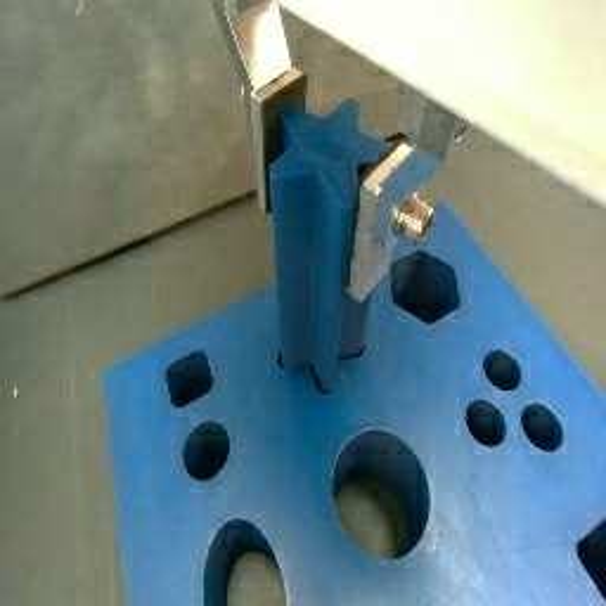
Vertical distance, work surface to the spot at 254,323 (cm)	5.0
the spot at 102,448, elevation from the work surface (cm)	0.0
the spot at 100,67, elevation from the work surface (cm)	8.5
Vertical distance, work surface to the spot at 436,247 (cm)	5.1
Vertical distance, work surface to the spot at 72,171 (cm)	4.5
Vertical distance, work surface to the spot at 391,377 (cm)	5.1
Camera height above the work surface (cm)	22.2
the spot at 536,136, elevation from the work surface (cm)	18.3
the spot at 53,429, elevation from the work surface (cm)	0.0
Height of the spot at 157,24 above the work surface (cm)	9.6
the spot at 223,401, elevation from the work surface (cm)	5.0
